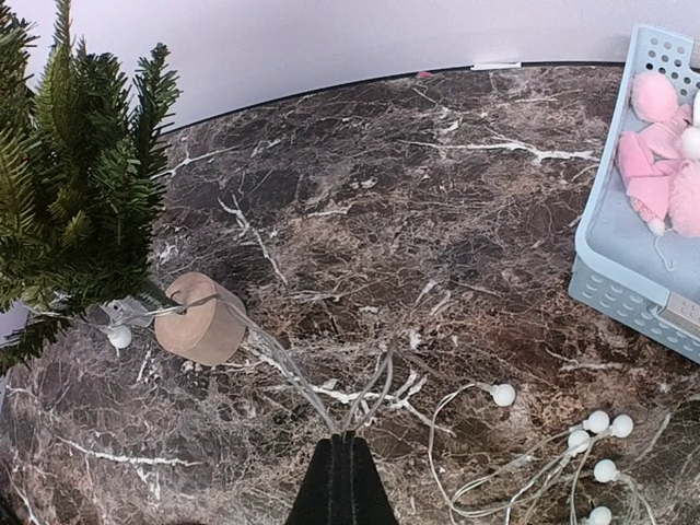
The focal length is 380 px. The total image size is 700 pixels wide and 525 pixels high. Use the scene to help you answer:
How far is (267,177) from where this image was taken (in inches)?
16.73

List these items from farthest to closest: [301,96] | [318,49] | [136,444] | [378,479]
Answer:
[301,96], [318,49], [136,444], [378,479]

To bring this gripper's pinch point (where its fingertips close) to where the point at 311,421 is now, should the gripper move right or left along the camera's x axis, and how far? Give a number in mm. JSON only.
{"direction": "left", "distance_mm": 23}

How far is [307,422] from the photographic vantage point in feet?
0.910

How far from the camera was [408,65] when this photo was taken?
44.1 cm

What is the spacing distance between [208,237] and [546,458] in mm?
395

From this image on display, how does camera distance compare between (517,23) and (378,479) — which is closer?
(378,479)

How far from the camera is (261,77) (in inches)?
19.57

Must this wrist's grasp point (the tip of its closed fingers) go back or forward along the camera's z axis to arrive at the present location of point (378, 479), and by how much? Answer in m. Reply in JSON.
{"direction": "back", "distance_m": 0.023}

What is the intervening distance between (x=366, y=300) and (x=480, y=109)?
0.237m

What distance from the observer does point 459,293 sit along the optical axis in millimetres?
281

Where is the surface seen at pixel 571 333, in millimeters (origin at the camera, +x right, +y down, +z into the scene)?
(168, 51, 234)

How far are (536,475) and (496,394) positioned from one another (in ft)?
0.217

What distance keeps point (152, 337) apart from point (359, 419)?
10.06 inches

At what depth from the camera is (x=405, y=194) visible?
1.125 feet

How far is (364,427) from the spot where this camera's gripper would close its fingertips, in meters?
0.182

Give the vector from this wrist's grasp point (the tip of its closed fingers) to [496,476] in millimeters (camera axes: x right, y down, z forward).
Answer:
(105, 92, 117)

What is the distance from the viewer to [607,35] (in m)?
0.315

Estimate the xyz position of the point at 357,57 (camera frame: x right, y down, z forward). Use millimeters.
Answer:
(23, -271, 444)

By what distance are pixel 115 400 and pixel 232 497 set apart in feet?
0.650

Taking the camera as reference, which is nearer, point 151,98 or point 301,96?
point 151,98

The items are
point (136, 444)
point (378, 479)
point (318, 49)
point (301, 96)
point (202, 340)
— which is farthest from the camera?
point (301, 96)

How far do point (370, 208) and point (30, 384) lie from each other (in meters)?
0.604

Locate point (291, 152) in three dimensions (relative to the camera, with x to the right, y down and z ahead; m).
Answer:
(-0.057, -0.131, 0.430)

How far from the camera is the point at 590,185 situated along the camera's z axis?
275mm

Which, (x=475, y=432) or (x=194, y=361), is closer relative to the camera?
(x=475, y=432)

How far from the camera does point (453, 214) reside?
1.031 ft
